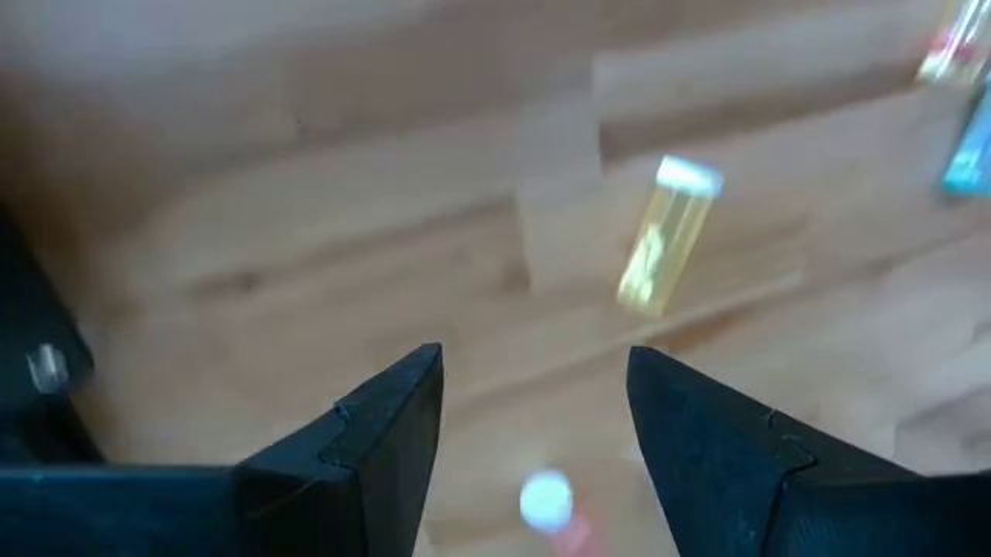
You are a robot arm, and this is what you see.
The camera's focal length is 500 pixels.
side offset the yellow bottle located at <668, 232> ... right: 0.07 metres
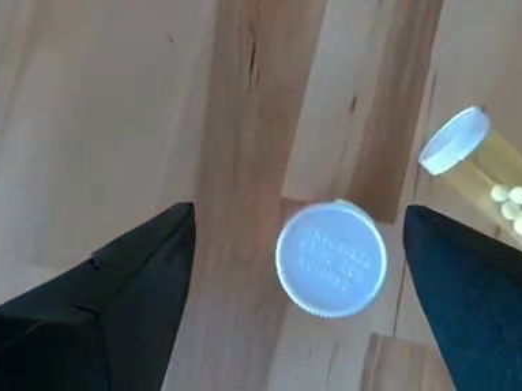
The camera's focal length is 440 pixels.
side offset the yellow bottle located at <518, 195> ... right: 0.09 metres
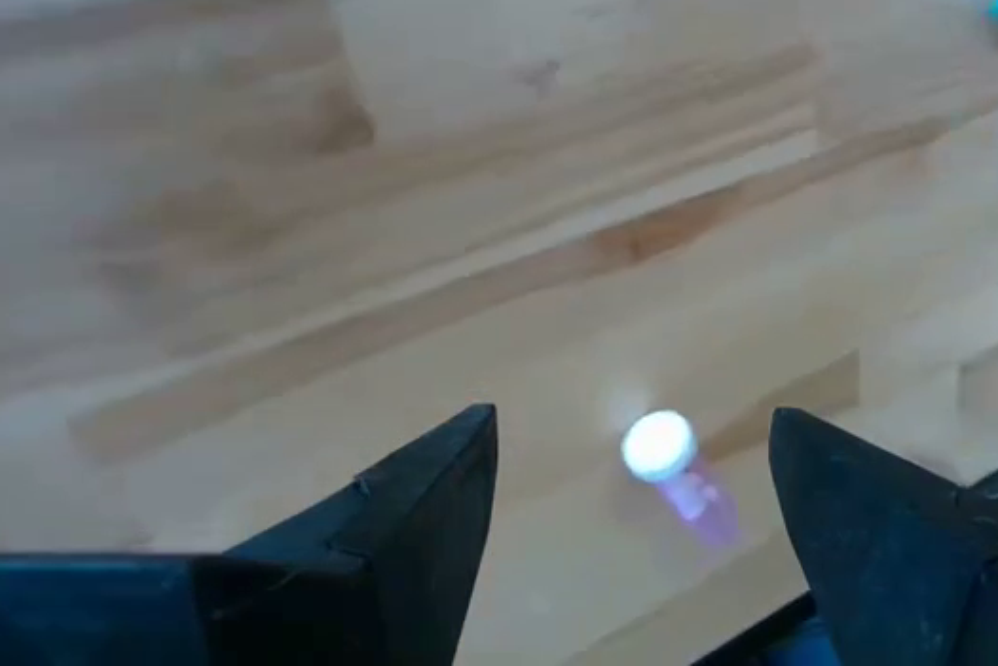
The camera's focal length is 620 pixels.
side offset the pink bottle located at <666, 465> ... right: 0.02 metres
